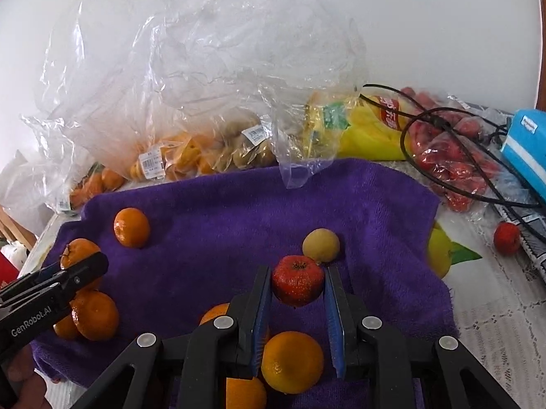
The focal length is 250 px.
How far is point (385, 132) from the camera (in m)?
0.247
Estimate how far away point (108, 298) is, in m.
0.153
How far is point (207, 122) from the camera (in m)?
0.264
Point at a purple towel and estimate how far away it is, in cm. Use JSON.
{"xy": [226, 226], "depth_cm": 22.4}
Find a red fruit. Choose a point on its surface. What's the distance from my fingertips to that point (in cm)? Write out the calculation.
Where the fingertips would meet: at (299, 279), depth ≈ 12.9 cm
Red fruit: at (296, 280), depth ≈ 10.7 cm
Ahead = object depth - fingertip depth = 10.7 - 12.9 = -2.2 cm
Right of the fingertips ≈ -0.1 cm
Down from the fingertips ≈ -0.6 cm
Straight-line distance = √(ahead² + right² + down²) = √((-2.2)² + (-0.1)² + (-0.6)²) = 2.3 cm
